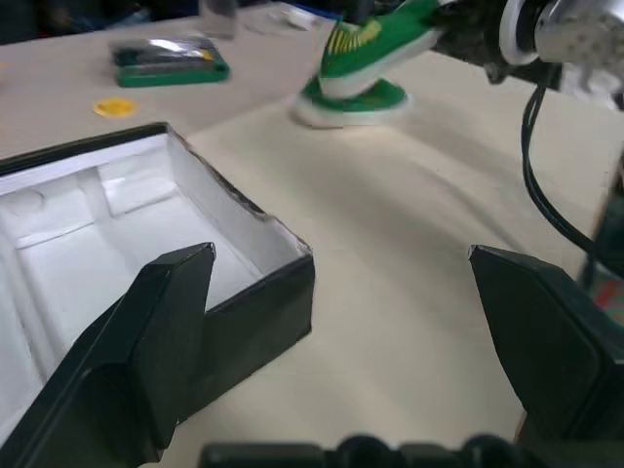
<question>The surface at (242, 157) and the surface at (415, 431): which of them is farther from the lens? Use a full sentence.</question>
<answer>Between the surface at (242, 157) and the surface at (415, 431), the greater distance from the camera belongs to the surface at (242, 157).</answer>
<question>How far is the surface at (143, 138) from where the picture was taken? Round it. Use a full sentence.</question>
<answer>Measured from the camera, the surface at (143, 138) is 0.28 metres away.</answer>
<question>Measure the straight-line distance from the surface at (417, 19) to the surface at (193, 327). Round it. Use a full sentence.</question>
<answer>The segment joining the surface at (417, 19) and the surface at (193, 327) has a length of 0.33 metres.</answer>
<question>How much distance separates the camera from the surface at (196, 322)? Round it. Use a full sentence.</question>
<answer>From the lens, the surface at (196, 322) is about 0.09 metres away.</answer>
